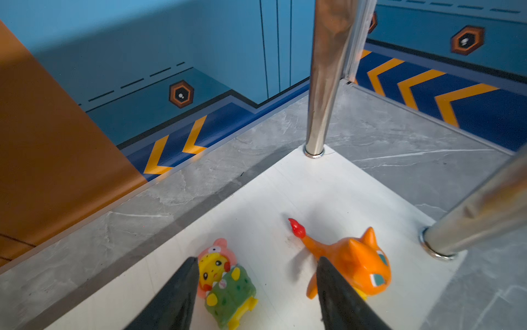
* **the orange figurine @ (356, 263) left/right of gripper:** right
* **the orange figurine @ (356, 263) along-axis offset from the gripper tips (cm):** 2.2
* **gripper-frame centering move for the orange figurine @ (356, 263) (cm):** 7.0 right, then 2.8 down
